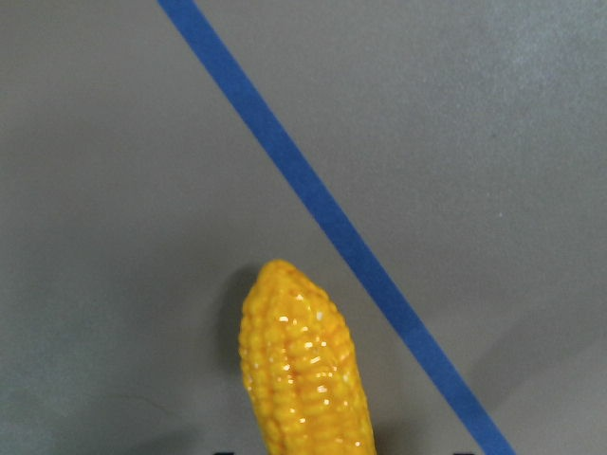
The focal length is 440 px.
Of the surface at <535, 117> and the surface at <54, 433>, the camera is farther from the surface at <54, 433>.
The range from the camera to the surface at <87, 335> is 16.6 centimetres.
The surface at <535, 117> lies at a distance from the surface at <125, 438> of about 19.3 centimetres.
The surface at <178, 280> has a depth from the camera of 16.1 centimetres.
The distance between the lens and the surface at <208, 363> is 16.6 centimetres.
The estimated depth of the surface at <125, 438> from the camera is 17.3 centimetres.
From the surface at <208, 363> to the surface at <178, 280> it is 3.4 centimetres.
